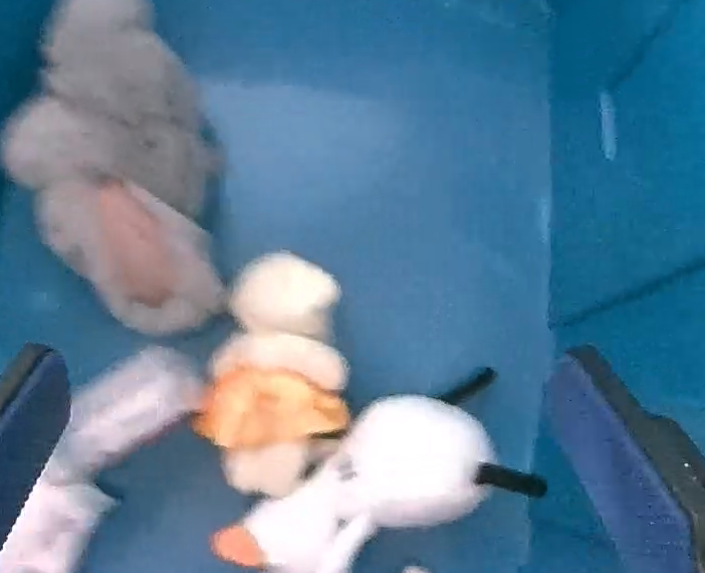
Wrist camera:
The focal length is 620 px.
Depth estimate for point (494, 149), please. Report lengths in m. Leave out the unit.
0.32
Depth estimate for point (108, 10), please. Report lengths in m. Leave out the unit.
0.27
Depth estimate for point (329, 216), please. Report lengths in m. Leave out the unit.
0.31
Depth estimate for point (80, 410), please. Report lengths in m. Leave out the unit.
0.26
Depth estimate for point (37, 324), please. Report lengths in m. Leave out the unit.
0.31
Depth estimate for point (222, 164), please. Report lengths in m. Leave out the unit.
0.32
